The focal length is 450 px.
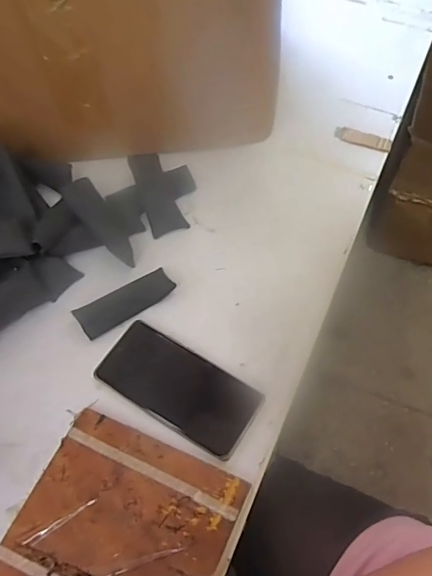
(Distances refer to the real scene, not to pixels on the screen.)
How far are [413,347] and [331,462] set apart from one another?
417 millimetres

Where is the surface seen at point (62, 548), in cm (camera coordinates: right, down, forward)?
(-12.9, 22.8, 39.7)

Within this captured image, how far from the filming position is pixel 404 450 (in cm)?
110.7

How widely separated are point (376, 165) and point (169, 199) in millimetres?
271

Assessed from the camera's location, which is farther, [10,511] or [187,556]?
[10,511]

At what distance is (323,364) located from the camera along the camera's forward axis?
1.211m

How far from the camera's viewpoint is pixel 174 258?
0.542 m

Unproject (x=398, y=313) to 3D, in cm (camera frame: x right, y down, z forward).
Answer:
(56.6, 8.3, 130.2)

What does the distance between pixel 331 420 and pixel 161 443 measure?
0.837m

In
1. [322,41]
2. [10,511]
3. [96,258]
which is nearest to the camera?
[10,511]

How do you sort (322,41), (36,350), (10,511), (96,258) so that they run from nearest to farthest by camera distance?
(10,511) → (36,350) → (96,258) → (322,41)

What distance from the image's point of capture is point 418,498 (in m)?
1.049

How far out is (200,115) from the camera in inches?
21.83

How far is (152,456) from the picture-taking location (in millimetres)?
421

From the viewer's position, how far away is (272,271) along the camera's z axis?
20.72 inches

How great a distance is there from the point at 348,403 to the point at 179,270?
82.7cm

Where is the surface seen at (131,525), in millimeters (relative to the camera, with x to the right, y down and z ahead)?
(-71, 212, 396)

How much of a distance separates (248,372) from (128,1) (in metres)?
0.374

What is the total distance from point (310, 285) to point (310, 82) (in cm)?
33.2

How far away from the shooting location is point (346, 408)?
1.164 meters

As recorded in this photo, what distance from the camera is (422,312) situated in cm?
130.0

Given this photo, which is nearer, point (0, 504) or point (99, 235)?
point (0, 504)

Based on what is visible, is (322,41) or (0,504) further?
(322,41)
